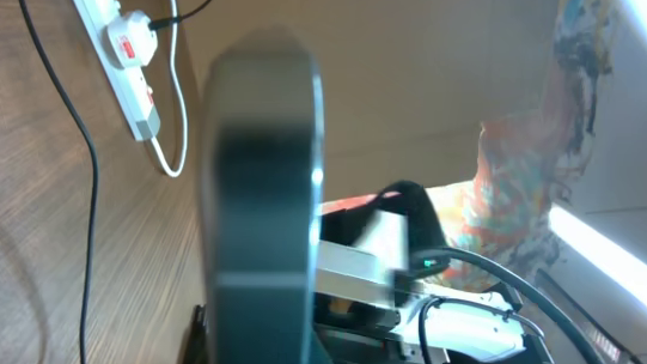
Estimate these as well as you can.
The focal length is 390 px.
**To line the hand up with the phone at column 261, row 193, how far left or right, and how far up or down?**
left by 0mm, up by 51mm

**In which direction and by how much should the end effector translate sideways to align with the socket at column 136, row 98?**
left by 159mm

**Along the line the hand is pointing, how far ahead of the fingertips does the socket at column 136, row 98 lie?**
approx. 389mm

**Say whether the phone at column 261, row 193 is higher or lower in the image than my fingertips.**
higher

